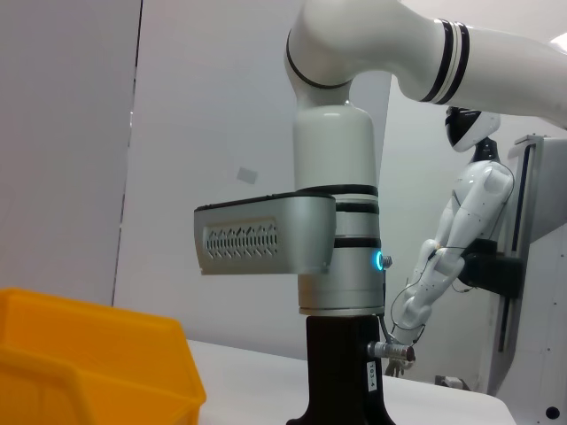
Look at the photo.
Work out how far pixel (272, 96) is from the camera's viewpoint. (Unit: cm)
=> Estimated at 84.2 cm.
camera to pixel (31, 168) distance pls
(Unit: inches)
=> Estimated at 26.2 in.
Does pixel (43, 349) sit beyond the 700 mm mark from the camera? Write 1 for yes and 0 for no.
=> 0
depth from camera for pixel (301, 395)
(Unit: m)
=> Roughly 0.670 m.
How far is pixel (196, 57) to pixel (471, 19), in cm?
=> Straight line: 199.9 cm.
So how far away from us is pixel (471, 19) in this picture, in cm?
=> Roughly 246.6 cm.
